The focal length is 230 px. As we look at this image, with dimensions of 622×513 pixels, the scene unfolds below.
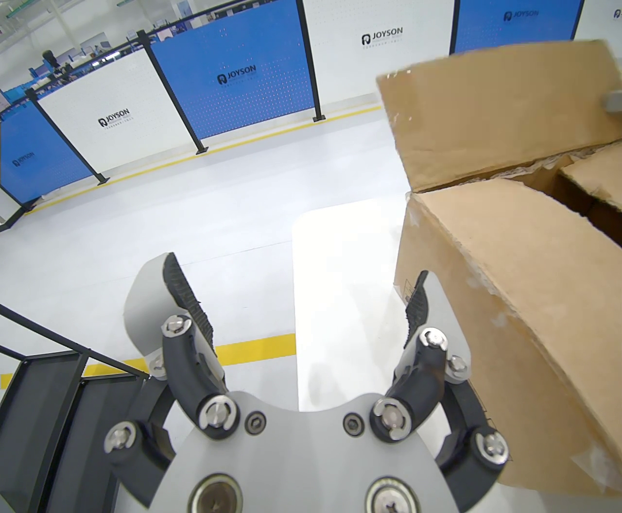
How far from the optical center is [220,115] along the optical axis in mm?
2459

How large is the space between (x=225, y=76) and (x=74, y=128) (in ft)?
5.800

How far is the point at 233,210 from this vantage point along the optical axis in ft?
5.768

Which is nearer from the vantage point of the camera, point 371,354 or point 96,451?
point 371,354

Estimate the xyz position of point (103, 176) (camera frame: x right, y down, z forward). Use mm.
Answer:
(-2441, -1055, 2729)

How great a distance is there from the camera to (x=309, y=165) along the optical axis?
196.5 centimetres

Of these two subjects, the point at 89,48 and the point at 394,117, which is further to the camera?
the point at 89,48

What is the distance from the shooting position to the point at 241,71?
219.0 cm

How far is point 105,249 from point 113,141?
1.551 meters

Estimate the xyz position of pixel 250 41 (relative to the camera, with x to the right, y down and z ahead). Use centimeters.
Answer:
(-47.5, -203.0, 202.0)

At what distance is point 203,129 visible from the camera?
253.2cm

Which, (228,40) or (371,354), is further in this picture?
(228,40)

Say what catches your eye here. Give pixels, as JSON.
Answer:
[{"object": "box wall", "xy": [510, 292]}]

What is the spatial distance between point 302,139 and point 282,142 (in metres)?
0.214

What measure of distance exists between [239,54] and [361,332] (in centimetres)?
279.4

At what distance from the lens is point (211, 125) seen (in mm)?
2515

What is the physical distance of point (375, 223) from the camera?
0.431 meters

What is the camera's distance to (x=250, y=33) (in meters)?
1.981
